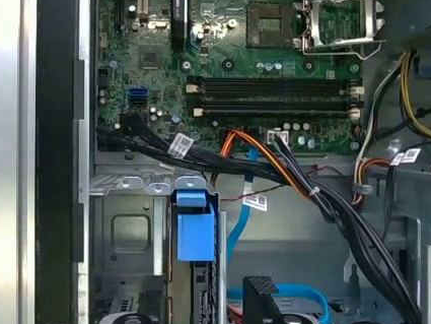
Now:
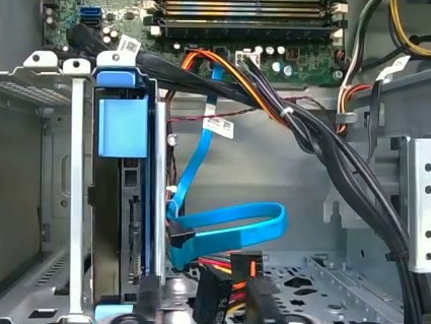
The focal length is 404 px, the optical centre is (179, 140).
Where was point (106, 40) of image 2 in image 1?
[153, 118]
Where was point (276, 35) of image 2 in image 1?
[302, 114]
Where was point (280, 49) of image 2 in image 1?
[305, 125]
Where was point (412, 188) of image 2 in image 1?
[424, 283]
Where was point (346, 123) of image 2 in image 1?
[362, 194]
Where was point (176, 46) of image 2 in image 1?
[215, 123]
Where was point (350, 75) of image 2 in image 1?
[365, 147]
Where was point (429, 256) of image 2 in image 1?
out of view
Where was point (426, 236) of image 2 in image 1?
out of view
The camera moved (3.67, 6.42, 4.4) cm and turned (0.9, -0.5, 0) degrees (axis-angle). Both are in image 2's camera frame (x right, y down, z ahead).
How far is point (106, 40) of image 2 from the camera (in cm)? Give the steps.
Match in image 1: (153, 118)
Lens distortion: small
With the camera's turn undone = (153, 118) rotated by (-0.9, 0.5, 0) degrees = (157, 124)
Disparity in y = 124 - 40 = 84 px
Pixels from centre = 124 - 140 = -16 px
Depth = (focal length · move down - pixels from centre · move ahead) / disparity = (404 · 6.42 - (-16) · 4.4) / 84 = (2593.68 - (-70.4)) / 84 = 2664.08 / 84 = 31.7 cm
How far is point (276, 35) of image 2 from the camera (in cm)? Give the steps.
Match in image 1: (302, 114)
Lens distortion: small
With the camera's turn undone = (302, 114) rotated by (-0.9, 0.5, 0) degrees = (306, 120)
Disparity in y = 120 - 35 = 85 px
Pixels from centre = 120 - 140 = -20 px
Depth = (focal length · move down - pixels from centre · move ahead) / disparity = (404 · 6.42 - (-20) · 4.4) / 85 = (2593.68 - (-88)) / 85 = 2681.68 / 85 = 31.5 cm
